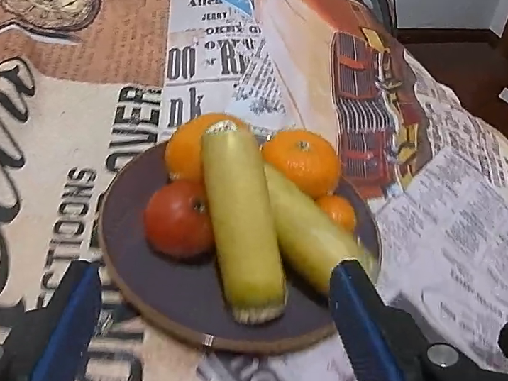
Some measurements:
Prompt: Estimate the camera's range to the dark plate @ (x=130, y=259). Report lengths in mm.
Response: It's 267 mm away.

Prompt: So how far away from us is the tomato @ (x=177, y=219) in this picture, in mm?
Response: It's about 261 mm away.

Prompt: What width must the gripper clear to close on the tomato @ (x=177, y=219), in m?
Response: Around 0.042 m, I'd say.

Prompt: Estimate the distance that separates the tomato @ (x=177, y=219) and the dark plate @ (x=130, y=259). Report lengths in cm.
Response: Best guess: 4.1 cm.

